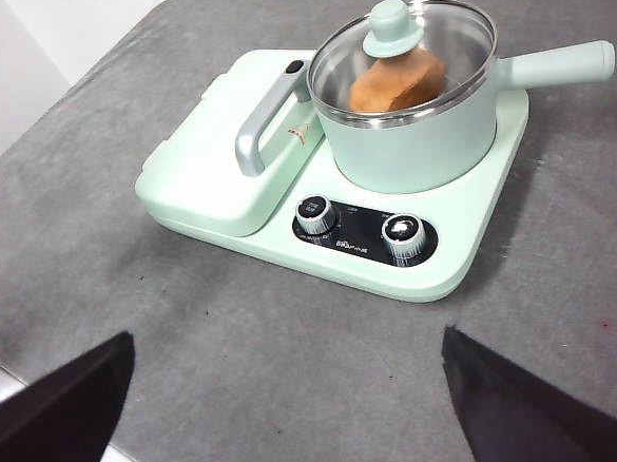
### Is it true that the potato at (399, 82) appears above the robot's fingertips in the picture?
yes

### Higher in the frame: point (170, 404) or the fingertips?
the fingertips

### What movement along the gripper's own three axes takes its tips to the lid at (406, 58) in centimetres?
right by 9.8, up by 6.3, forward by 31.8

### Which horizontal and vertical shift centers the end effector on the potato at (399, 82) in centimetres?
right by 9.2, up by 4.4

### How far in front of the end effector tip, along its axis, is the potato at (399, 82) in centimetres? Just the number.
31.1

